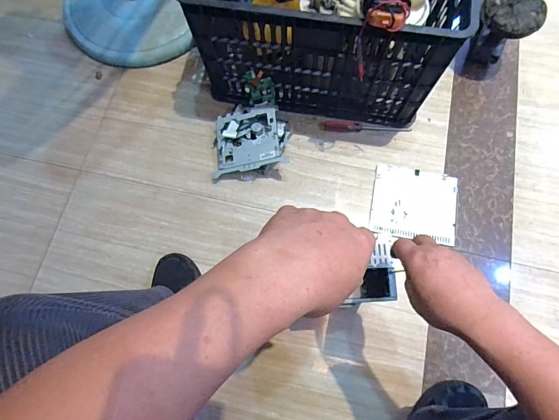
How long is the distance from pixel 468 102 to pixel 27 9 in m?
1.25

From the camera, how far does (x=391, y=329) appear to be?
676 millimetres

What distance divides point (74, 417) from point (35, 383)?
0.03 meters

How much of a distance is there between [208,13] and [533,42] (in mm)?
825

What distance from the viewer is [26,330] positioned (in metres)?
0.26

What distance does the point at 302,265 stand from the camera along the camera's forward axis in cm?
21.5

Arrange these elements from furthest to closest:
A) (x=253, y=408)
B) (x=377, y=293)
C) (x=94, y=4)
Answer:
(x=94, y=4), (x=253, y=408), (x=377, y=293)

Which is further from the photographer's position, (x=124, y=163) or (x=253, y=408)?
(x=124, y=163)

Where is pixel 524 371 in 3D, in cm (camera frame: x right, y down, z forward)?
(20.6, 13.6, 28.8)

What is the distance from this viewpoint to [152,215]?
77.0 cm

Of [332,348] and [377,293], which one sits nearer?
[377,293]

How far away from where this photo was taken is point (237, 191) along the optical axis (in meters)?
0.78

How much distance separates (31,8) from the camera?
40.05 inches

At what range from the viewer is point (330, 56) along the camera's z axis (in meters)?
0.65

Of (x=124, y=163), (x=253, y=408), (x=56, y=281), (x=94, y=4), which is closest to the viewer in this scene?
(x=253, y=408)

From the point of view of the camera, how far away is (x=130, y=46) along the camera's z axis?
910mm

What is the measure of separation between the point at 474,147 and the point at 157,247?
749 mm

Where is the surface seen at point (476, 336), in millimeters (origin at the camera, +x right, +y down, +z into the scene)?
(180, 115, 313)

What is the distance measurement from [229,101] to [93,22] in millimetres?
433

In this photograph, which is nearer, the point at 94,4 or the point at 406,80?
the point at 406,80

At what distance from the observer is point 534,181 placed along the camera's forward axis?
75.9cm

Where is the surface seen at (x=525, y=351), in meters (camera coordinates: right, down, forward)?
(0.209, 0.121, 0.291)

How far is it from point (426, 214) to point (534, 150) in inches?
12.10
